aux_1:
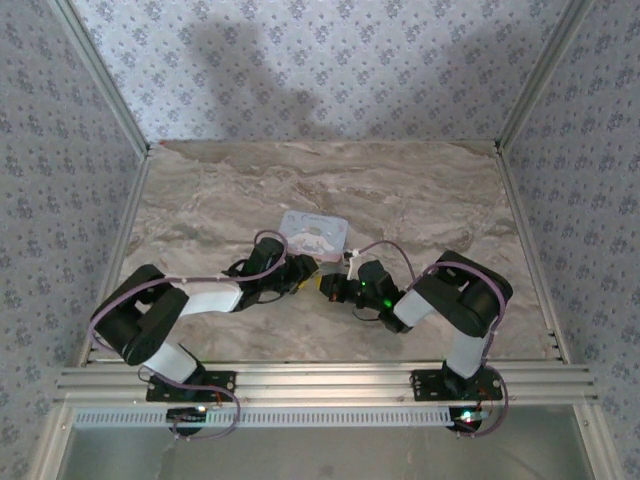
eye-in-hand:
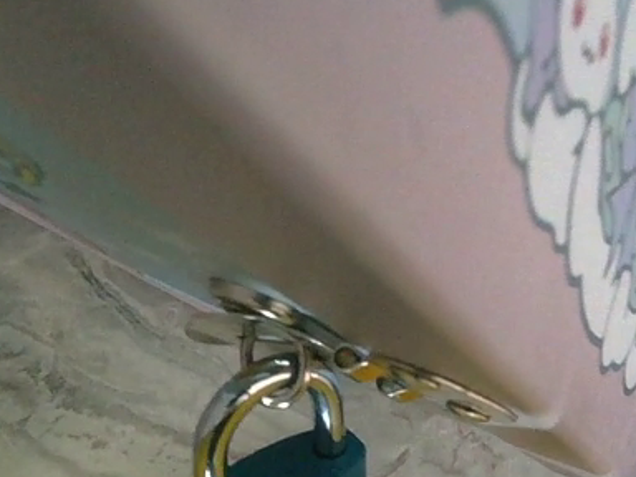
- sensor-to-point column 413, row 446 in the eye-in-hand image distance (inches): 8.6
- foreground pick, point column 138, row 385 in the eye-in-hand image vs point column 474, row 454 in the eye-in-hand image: point column 138, row 385 in the eye-in-hand image
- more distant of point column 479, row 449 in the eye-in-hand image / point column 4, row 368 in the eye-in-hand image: point column 479, row 449 in the eye-in-hand image
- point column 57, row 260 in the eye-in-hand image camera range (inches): 3.9
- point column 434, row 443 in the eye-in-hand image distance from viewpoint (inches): 9.2
